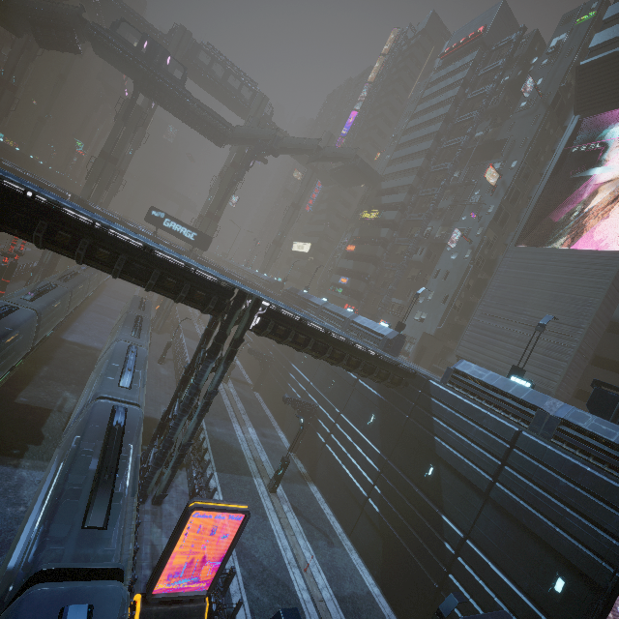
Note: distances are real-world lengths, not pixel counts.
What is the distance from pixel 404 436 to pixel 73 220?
2103cm

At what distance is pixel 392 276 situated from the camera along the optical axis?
4662 cm

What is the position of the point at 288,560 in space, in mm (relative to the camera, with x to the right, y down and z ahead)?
(-1120, 13520, 16672)

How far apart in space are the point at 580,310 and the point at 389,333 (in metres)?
15.1

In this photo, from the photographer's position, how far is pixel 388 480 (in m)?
20.0

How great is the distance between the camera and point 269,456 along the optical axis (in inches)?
1021

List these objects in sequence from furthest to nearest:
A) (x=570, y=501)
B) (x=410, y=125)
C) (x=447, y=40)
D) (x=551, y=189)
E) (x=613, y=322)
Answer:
(x=447, y=40) → (x=410, y=125) → (x=551, y=189) → (x=613, y=322) → (x=570, y=501)

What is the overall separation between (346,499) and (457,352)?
59.9ft

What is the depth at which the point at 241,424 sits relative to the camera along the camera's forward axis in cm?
2889

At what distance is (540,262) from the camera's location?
1129 inches

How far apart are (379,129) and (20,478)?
265 feet

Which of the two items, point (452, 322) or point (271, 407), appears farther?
point (452, 322)

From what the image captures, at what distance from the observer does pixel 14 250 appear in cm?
2927

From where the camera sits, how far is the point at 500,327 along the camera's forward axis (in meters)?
29.2

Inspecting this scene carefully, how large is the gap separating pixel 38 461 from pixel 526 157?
169 ft

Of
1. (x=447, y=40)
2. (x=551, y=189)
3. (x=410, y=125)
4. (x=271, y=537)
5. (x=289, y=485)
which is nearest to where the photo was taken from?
(x=271, y=537)

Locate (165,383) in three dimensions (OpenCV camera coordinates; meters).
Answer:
(-13.69, 7.05, 29.50)

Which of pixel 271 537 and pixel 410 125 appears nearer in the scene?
pixel 271 537

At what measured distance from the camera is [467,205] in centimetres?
4038

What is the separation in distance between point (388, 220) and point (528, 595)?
4392 cm

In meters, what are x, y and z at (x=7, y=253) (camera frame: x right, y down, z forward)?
(-26.49, -4.87, 27.12)

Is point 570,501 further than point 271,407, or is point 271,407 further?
point 271,407

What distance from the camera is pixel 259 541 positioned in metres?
17.0
